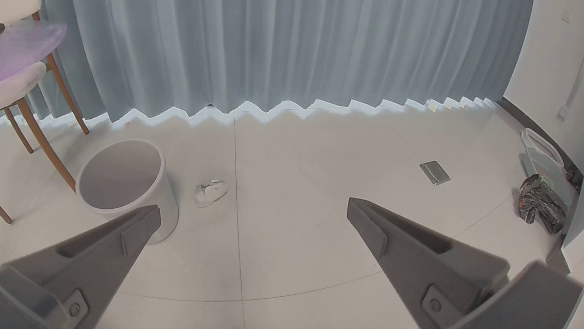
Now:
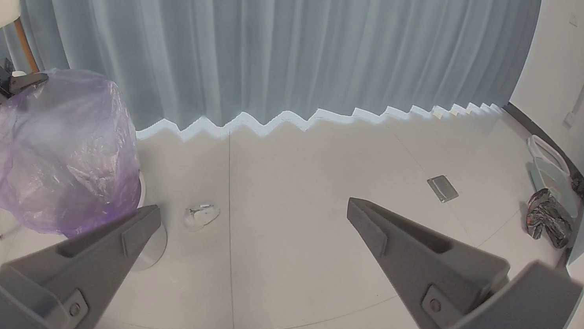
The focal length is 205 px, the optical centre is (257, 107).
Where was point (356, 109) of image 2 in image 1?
[352, 101]
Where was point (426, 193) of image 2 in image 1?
[419, 178]
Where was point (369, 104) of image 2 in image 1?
[364, 96]
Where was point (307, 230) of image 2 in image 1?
[307, 206]
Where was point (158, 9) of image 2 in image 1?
[172, 5]
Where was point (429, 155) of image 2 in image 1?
[422, 144]
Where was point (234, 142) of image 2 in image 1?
[239, 128]
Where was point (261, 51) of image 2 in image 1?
[265, 44]
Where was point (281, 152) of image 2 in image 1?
[283, 137]
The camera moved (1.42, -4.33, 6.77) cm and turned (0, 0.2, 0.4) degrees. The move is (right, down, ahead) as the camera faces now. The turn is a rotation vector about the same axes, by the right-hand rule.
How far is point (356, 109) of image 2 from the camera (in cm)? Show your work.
Same point in image 1: (352, 101)
Lens distortion: too large to triangulate
Depth ≈ 94.4 cm
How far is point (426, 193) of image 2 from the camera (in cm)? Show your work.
Same point in image 1: (419, 178)
Lens distortion: too large to triangulate
Depth ≈ 55.3 cm
